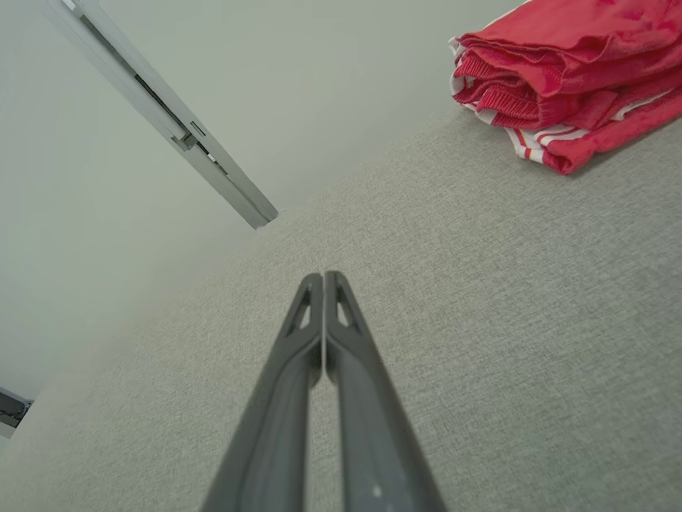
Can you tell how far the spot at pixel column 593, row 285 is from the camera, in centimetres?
17.8 cm, roughly.
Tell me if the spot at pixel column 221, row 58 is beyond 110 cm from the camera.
nope
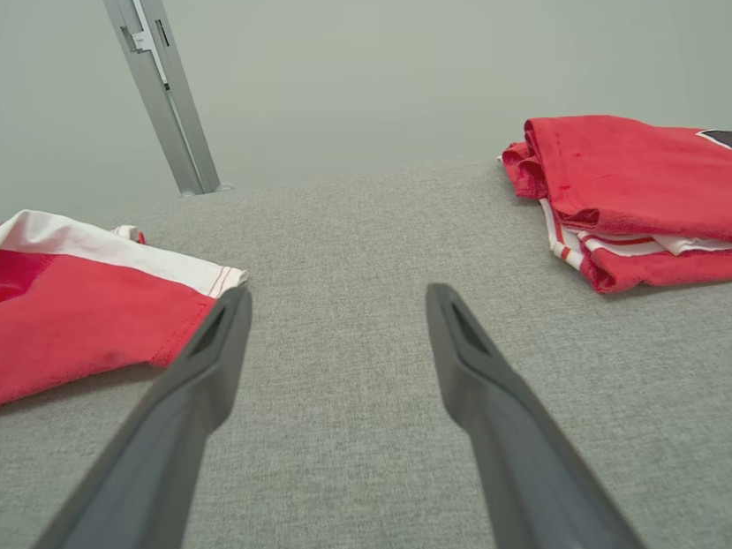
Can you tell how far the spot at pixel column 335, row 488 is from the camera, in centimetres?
17.0 cm, roughly.
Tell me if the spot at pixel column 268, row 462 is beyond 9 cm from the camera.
yep
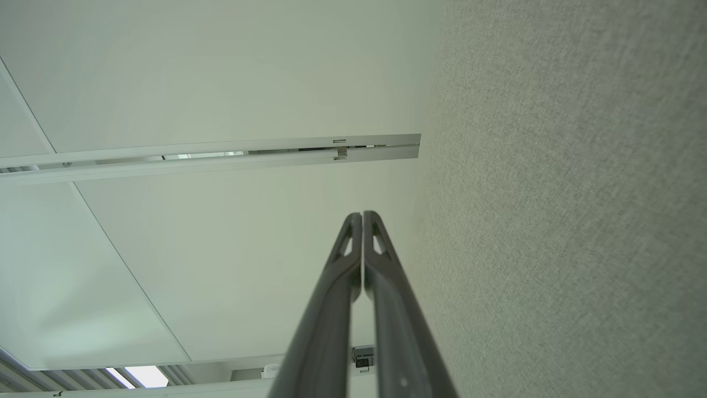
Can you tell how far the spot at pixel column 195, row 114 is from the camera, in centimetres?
68.4 cm, roughly.
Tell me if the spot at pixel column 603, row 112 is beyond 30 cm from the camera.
nope
